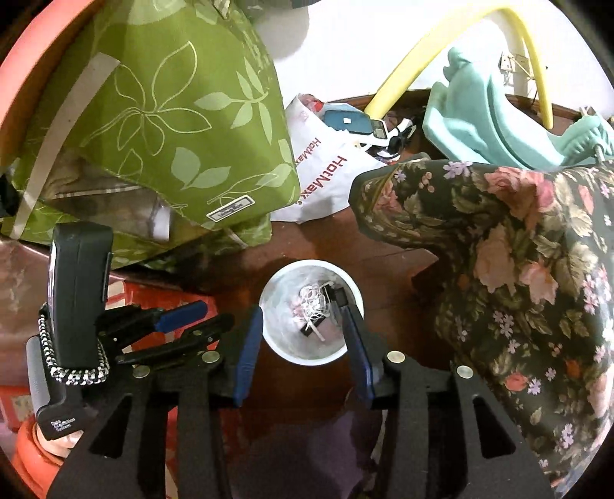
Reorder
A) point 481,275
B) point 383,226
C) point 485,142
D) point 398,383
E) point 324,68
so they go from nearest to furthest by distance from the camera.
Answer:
point 398,383, point 481,275, point 383,226, point 485,142, point 324,68

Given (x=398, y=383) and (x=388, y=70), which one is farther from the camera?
(x=388, y=70)

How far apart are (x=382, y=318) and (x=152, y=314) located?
50.9 centimetres

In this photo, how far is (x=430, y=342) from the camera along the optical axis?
0.496m

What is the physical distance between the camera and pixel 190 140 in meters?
0.163

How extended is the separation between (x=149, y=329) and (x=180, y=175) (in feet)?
0.460

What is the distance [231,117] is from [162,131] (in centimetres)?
5.7

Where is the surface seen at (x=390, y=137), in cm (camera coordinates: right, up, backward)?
(26.1, 33.6, -59.1)

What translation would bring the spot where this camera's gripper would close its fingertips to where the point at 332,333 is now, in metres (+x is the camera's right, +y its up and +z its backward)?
(0.077, -0.152, -0.408)

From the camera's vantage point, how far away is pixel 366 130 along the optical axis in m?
0.565

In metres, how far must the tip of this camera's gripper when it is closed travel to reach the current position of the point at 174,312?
0.119

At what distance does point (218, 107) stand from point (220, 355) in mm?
167

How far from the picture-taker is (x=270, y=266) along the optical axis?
25.43 inches

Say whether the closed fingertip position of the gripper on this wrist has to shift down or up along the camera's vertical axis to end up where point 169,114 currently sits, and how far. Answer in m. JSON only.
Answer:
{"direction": "up", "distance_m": 0.138}

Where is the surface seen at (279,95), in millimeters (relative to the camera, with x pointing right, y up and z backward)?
(-32, 248, -311)

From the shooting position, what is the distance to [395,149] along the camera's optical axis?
1.977 ft

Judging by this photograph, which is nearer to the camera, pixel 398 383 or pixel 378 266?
pixel 398 383

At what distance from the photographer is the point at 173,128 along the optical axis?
0.145 metres

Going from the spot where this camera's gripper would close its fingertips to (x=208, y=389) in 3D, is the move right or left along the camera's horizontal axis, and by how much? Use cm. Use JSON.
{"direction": "left", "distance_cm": 2.9}

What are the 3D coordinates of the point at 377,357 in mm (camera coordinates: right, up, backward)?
(28, -37, -76)

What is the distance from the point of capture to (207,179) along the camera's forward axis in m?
0.213

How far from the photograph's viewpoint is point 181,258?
70.3cm

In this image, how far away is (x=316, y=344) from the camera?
1.716 feet

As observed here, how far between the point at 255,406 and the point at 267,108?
2.281 ft

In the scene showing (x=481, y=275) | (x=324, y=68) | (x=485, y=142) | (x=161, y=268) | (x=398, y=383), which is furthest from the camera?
(x=161, y=268)

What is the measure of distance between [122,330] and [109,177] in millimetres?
140

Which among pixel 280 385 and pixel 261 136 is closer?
pixel 261 136
